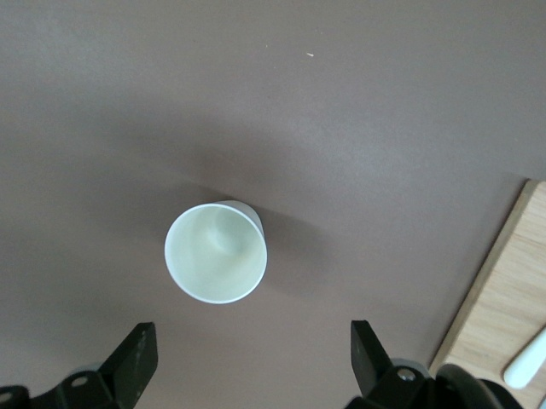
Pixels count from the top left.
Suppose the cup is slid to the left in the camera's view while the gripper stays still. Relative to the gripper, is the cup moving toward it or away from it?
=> away from it
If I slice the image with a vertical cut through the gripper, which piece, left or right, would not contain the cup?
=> right
